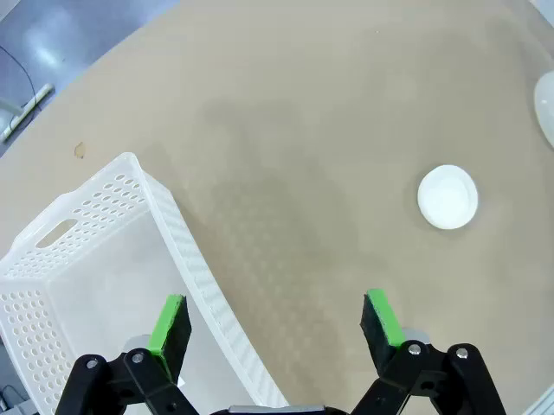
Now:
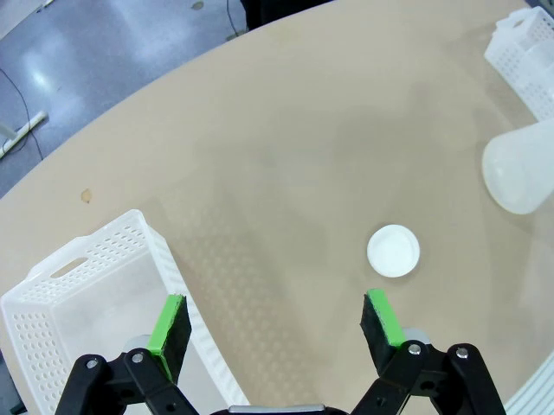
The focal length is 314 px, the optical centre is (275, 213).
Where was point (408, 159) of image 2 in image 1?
[455, 91]
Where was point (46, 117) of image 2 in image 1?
[52, 89]
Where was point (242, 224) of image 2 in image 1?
[263, 167]
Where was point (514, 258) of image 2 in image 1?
out of view
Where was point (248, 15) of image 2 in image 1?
out of view
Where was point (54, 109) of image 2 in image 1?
[60, 80]
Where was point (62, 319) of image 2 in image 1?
[59, 295]
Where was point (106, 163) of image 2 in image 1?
[100, 112]
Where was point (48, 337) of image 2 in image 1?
[43, 317]
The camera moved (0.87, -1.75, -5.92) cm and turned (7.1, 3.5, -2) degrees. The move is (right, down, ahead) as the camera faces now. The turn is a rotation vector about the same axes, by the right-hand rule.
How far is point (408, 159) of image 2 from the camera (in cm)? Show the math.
In image 1: (455, 91)
Lens distortion: too large to triangulate
Depth ≈ 33.0 cm
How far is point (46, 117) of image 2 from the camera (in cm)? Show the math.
In image 1: (52, 89)
Lens distortion: too large to triangulate
Depth ≈ 139.9 cm
